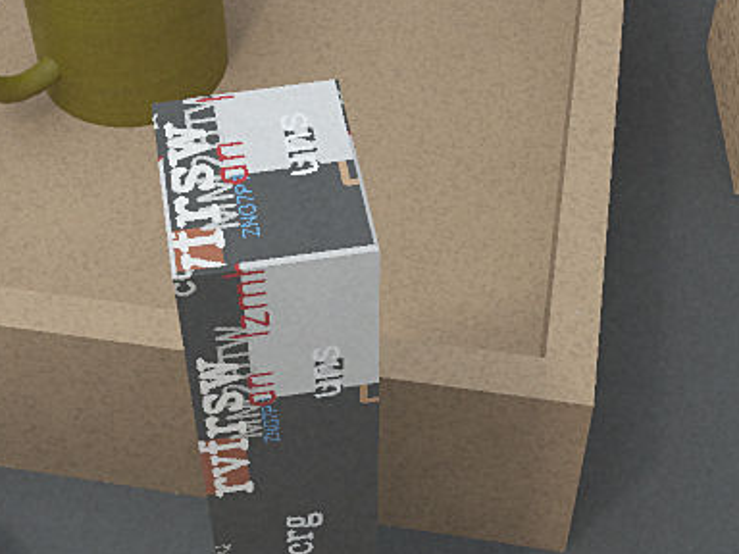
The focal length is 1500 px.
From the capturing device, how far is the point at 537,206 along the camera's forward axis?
52.7 cm

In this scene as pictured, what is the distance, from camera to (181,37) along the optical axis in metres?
0.53

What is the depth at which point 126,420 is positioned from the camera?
42.9cm

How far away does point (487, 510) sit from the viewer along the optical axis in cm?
43.4

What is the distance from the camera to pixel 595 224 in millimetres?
426

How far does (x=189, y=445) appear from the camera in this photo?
43.4 centimetres

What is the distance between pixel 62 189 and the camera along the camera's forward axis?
1.746ft

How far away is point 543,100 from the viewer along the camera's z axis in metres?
0.56

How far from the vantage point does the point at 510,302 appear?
0.50 m
